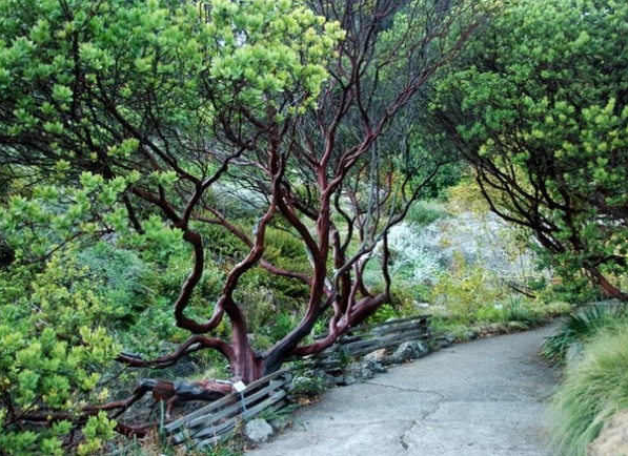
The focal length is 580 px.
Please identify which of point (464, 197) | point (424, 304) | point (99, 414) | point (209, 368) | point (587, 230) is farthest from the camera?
point (464, 197)

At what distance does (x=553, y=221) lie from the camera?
8.00 meters

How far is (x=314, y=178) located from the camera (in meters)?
7.70

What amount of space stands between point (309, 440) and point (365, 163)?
14.7ft

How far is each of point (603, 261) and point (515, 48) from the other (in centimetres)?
241

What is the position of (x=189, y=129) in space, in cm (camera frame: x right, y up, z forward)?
(-118, 94, 557)

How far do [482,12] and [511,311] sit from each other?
15.5 feet

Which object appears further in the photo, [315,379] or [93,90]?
[315,379]

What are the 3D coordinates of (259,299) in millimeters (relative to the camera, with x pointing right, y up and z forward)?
(-793, -1044, 8468)

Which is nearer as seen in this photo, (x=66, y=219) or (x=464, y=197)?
(x=66, y=219)

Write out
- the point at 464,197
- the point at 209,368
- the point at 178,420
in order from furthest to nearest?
the point at 464,197, the point at 209,368, the point at 178,420

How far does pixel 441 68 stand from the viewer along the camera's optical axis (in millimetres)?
7279

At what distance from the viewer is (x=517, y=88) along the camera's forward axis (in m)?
6.24

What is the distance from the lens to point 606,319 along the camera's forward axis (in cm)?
632

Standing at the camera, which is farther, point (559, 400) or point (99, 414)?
point (559, 400)

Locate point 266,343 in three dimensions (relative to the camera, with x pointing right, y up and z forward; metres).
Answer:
(-0.60, -1.46, 7.40)

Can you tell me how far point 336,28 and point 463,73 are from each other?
226cm

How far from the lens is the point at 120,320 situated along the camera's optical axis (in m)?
7.61

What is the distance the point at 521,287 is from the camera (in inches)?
440

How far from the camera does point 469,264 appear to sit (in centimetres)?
1299

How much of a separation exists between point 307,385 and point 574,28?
14.4 ft

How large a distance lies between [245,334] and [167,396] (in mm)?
1070

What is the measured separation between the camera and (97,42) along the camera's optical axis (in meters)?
3.27
